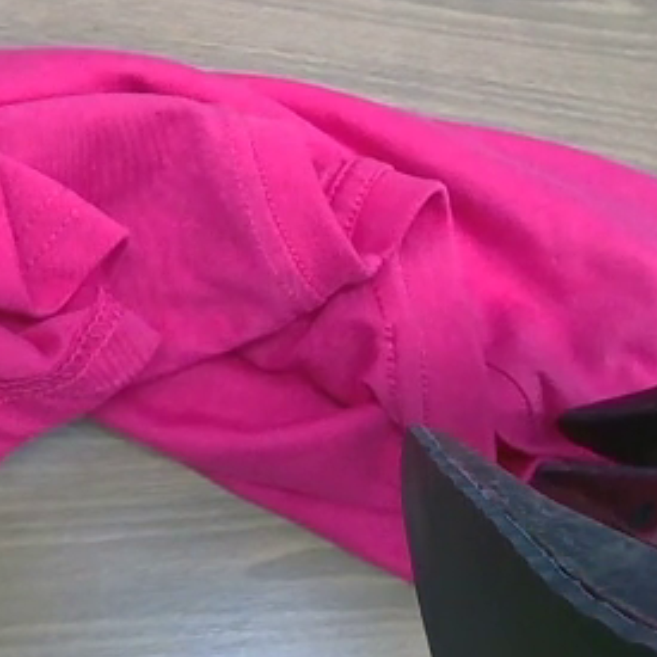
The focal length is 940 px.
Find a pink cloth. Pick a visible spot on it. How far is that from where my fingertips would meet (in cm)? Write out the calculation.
Where the fingertips would meet: at (180, 447), depth ≈ 14.9 cm
Pink cloth: at (261, 273), depth ≈ 26.0 cm
Forward = object depth - fingertip depth = 26.0 - 14.9 = 11.1 cm
Right of the fingertips ≈ 1.8 cm
Down from the fingertips ≈ -3.6 cm
Straight-line distance = sqrt(forward^2 + right^2 + down^2) = sqrt(11.1^2 + 1.8^2 + (-3.6)^2) = 11.8 cm
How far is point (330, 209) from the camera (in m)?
0.258
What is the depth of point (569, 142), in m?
0.355
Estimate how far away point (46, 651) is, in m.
0.273
